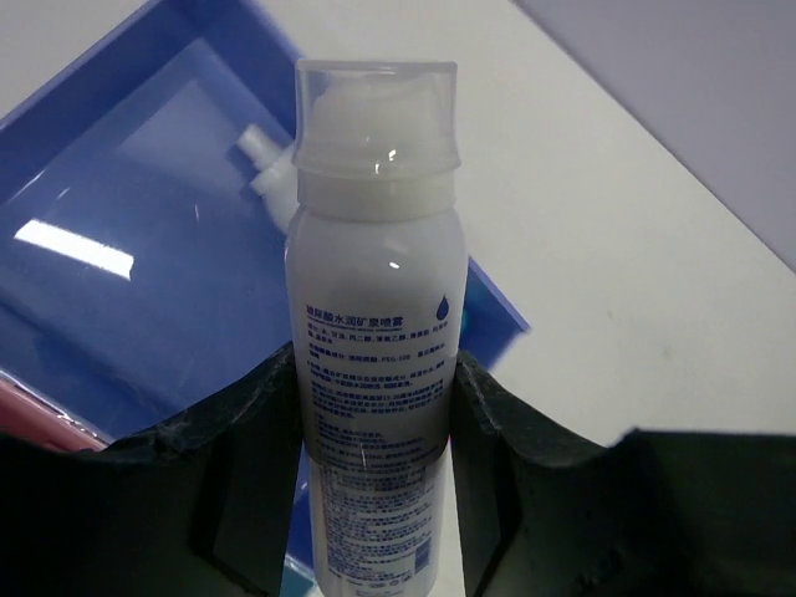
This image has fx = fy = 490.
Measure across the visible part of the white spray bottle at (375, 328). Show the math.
Physical span ≈ 3.9 cm
Opposite edges: (292, 328), (459, 328)
Span in the image = 459 - 292 = 167 px
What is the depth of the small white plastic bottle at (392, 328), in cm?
11.4
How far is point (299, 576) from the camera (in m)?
0.23
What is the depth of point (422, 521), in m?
0.14
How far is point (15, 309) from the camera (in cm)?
22.9
